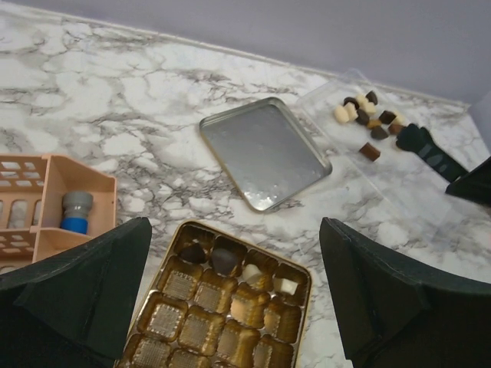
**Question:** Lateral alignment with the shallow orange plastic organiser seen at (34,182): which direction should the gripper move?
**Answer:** Left

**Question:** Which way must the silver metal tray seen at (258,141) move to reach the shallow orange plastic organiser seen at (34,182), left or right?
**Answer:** Left

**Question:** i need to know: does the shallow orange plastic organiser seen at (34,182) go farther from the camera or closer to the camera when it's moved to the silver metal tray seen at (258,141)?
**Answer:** Farther

